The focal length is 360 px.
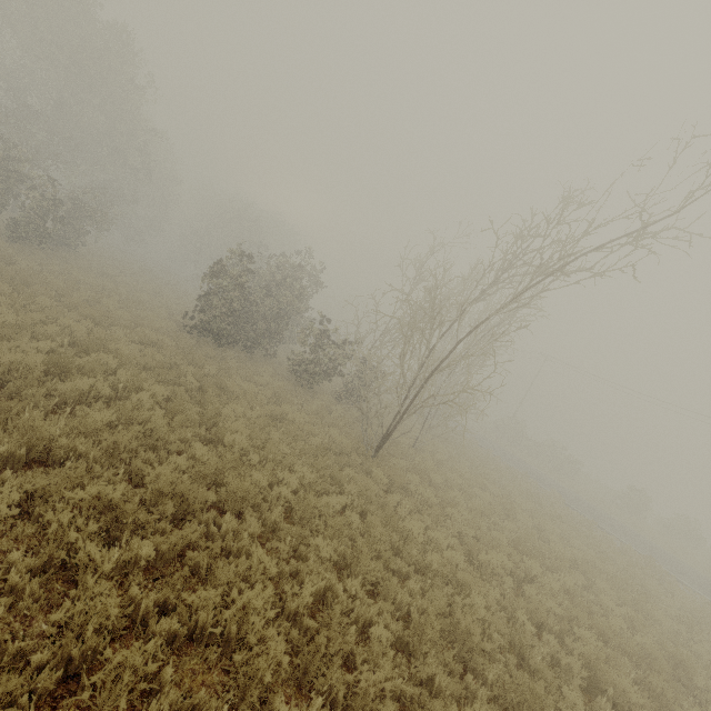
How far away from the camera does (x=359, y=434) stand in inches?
587

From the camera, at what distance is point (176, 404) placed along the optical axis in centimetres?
833

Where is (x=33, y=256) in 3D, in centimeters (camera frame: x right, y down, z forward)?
(-1582, -489, 1748)

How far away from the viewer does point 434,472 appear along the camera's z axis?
14.9 metres

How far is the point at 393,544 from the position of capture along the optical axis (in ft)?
25.7

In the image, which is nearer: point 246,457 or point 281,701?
point 281,701

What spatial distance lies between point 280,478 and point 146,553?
11.9 ft

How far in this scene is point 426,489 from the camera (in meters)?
12.0

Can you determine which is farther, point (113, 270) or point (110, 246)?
point (110, 246)

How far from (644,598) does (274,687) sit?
1335 centimetres

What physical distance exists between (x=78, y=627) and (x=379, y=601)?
4.11 metres

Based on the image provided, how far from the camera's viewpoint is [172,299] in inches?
1001

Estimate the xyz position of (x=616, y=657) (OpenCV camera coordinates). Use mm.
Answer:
(5359, 6204, 7312)

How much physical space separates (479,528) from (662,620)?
5907mm

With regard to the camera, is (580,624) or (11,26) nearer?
(580,624)

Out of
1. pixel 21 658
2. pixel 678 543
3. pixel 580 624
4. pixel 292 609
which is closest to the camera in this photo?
pixel 21 658

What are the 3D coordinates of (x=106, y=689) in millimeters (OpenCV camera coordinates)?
(-2195, 2938, 3129)

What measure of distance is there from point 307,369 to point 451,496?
28.5 ft

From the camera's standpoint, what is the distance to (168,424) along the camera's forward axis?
311 inches

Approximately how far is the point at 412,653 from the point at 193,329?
652 inches

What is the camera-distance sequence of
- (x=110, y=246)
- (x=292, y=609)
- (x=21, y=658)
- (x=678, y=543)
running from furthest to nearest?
(x=110, y=246)
(x=678, y=543)
(x=292, y=609)
(x=21, y=658)

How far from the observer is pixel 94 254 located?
27.7 m
